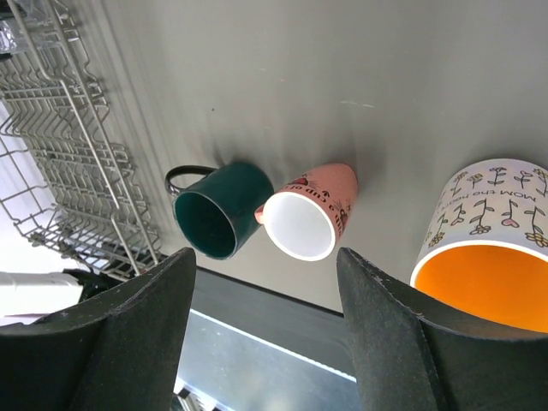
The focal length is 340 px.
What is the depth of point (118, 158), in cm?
53.6
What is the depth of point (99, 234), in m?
0.689
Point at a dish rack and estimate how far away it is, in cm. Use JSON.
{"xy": [84, 201], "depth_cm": 68.0}
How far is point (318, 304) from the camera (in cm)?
46.4
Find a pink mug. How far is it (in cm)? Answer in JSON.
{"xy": [305, 216], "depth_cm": 28.2}
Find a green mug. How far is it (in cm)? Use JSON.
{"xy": [217, 220], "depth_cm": 41.7}
